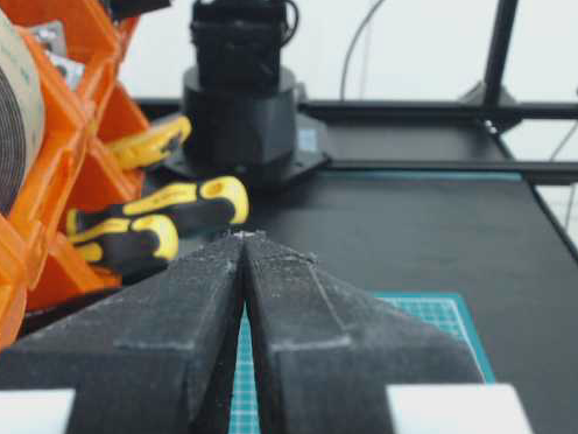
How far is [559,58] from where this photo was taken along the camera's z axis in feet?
6.325

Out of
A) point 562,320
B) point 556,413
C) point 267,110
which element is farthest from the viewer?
point 267,110

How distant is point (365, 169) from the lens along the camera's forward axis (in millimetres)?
827

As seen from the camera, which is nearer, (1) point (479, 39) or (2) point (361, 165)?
(2) point (361, 165)

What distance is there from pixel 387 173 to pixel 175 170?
0.236 meters

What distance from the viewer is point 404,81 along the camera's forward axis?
195.6 centimetres

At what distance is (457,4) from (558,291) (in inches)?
53.12

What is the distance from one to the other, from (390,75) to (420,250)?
4.304 ft

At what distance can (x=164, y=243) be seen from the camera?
14.52 inches

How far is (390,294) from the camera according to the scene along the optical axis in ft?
2.091

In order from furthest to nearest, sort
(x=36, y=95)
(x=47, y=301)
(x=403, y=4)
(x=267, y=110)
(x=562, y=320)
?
(x=403, y=4)
(x=267, y=110)
(x=562, y=320)
(x=47, y=301)
(x=36, y=95)

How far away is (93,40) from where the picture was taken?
1.245ft

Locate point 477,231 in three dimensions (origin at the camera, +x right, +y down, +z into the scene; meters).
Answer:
(0.184, 0.014, 0.735)

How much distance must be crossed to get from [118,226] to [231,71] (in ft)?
1.305

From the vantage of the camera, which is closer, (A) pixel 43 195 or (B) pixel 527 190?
(A) pixel 43 195

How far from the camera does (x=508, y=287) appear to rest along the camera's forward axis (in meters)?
0.657

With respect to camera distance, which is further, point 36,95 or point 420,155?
point 420,155

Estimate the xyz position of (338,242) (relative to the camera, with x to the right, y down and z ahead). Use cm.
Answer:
(4.7, 2.4, 70.4)

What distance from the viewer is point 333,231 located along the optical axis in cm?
72.0

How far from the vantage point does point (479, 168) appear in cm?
83.4

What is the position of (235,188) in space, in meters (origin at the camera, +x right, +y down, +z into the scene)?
(-0.028, -0.015, 0.391)

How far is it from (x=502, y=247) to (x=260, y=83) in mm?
287

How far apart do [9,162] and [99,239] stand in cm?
12.9
